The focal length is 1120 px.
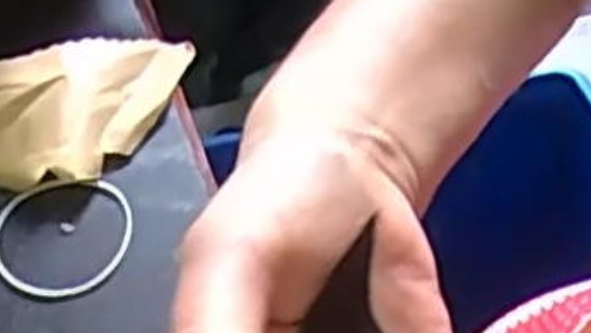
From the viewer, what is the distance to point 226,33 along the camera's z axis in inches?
57.12

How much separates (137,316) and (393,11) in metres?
0.145

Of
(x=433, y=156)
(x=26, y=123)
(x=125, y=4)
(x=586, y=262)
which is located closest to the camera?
(x=433, y=156)

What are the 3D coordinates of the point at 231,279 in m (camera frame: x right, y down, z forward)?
(-0.013, 0.023, 0.226)

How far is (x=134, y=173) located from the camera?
1.455 feet

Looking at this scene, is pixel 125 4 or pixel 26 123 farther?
pixel 125 4

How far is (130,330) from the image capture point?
0.399 m

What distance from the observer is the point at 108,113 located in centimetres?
45.5

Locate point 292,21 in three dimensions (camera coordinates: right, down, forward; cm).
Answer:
(-0.4, -19.6, 151.4)

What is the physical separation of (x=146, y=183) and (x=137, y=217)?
0.017 m

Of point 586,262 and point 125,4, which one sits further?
point 586,262

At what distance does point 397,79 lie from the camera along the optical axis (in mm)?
320

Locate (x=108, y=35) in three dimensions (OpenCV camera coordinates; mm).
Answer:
(-82, -58, 485)

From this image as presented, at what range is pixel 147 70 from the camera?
477 mm

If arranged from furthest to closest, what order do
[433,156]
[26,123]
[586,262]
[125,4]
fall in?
[586,262] → [125,4] → [26,123] → [433,156]

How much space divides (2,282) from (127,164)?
7.0cm

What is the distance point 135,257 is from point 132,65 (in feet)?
0.318

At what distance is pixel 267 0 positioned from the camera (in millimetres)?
1475

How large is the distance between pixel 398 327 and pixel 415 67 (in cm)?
8.6

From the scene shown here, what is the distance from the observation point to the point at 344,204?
0.841 feet

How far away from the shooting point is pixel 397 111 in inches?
12.40

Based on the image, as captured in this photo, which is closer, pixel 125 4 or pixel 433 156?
pixel 433 156

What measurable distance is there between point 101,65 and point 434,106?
0.187 m
